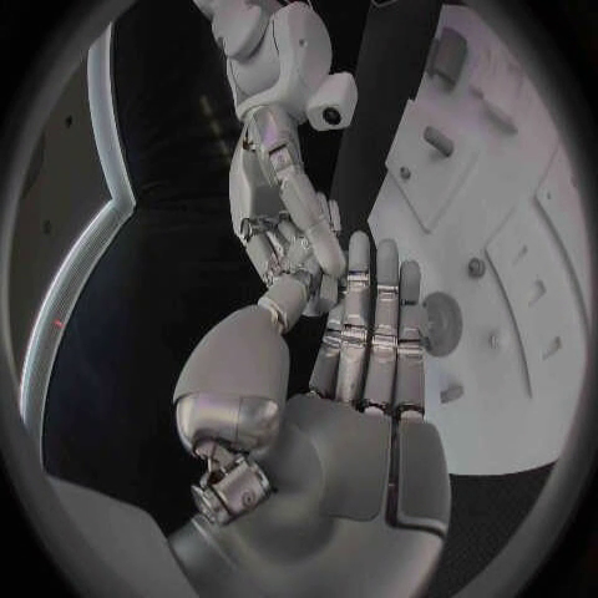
What depth would a depth sensor at the camera report for the spot at (x=188, y=192)?
Answer: 1327mm
delta depth the spot at (x=213, y=217) vs the spot at (x=226, y=284)?
Answer: 319mm
How far is the spot at (x=204, y=141) beyond the spot at (x=431, y=315) as seen from the camera?
Answer: 861mm
Depth of the spot at (x=364, y=223) from the viewer?
Answer: 368mm
What's the z-distance of the spot at (x=360, y=156) from the camera?
Answer: 382mm
